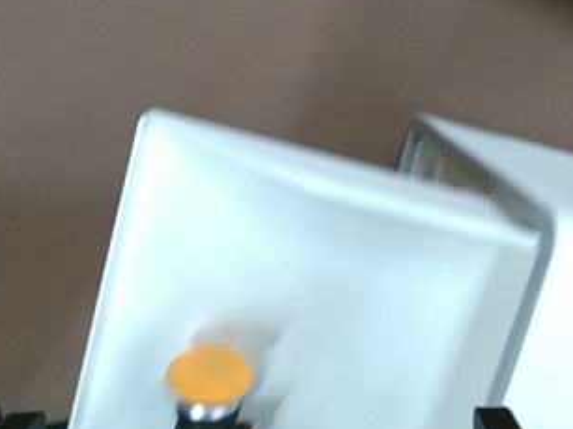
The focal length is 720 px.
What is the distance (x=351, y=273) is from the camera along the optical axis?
34.9cm

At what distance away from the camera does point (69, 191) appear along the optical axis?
1.834 feet

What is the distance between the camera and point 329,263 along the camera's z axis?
34.9 centimetres

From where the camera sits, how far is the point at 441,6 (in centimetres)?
51.3

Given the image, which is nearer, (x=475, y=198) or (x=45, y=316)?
(x=475, y=198)

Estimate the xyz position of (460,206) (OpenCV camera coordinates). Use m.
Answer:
(0.080, -0.004, 0.332)

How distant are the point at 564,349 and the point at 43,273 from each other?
419 mm

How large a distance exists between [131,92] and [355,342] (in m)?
0.28

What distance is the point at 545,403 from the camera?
30.2 centimetres

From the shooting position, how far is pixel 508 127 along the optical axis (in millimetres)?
542

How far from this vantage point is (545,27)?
51.6 cm

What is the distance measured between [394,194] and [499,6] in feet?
0.83

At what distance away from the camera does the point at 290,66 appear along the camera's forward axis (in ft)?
1.73

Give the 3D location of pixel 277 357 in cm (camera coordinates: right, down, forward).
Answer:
(-0.4, 7.1, 36.8)

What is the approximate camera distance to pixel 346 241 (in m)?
0.34

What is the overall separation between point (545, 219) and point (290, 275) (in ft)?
0.40

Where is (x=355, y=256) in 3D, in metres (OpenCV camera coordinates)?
(0.033, 0.020, 0.346)

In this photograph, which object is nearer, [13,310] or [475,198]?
[475,198]

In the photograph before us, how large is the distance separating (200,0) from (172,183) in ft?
0.73

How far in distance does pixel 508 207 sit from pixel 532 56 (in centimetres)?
23.9
